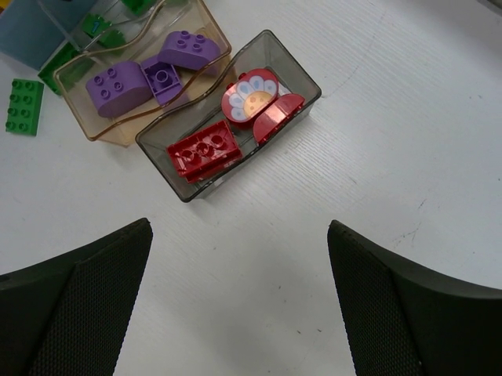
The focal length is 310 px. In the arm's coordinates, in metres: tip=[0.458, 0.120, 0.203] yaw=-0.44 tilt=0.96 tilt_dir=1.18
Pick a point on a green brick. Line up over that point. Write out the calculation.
Green brick: pixel (23, 113)
Going straight down, the gripper lands at: (257, 219)
Error right in the picture ≈ -0.273 m
Error up in the picture ≈ 0.120 m
Picture right, in the arm's axes = (cos(yaw), sin(yaw)) = (cos(-0.44), sin(-0.44)) = (0.905, -0.426)
Picture up, in the arm's axes = (-sin(yaw), cos(yaw)) = (0.426, 0.905)
Move = error right × picture right + error up × picture up = -0.273 × (0.905, -0.426) + 0.120 × (0.426, 0.905) = (-0.196, 0.225) m
Target = tip + move = (0.458, 0.120) + (-0.196, 0.225) = (0.262, 0.345) m
Distance to move = √((-0.196)² + 0.225²) = 0.298 m
Lined up already (within 0.02 m)? 0.298 ≥ 0.02, so no
